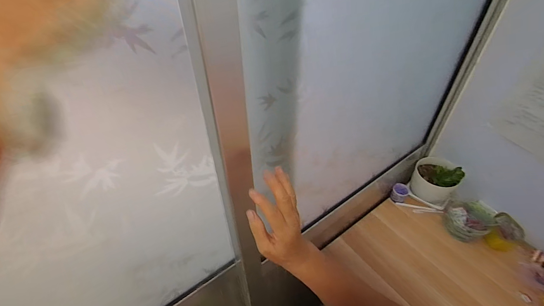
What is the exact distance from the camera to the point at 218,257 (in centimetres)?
62.0

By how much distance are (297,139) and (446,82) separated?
578 millimetres

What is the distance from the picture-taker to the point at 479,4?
2.214 feet

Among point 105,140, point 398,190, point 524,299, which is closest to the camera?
point 105,140

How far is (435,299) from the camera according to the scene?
0.775 metres

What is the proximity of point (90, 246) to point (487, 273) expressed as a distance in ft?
3.231

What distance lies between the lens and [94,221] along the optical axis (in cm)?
37.0

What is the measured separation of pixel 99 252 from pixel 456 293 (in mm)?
880

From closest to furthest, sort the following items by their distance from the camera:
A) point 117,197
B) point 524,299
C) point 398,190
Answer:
point 117,197 → point 524,299 → point 398,190

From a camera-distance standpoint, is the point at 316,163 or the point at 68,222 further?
the point at 316,163

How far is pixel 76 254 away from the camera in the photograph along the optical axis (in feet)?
1.256

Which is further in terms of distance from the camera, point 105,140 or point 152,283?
point 152,283

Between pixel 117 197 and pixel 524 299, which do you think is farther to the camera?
pixel 524 299

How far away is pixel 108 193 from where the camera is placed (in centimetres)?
36.1

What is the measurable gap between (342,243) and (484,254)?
0.417 m

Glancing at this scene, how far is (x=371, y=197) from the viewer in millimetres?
969

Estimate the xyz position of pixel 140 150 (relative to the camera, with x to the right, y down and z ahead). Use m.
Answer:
(-0.165, -0.003, 0.357)

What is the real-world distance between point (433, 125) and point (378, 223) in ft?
1.200

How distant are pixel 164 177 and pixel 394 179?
2.785 feet

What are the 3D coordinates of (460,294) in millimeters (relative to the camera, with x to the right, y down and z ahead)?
(519, 388, 786)

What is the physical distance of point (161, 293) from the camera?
21.71 inches

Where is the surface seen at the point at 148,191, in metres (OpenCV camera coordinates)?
(-0.173, 0.054, 0.399)

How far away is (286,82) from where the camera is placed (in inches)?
15.75
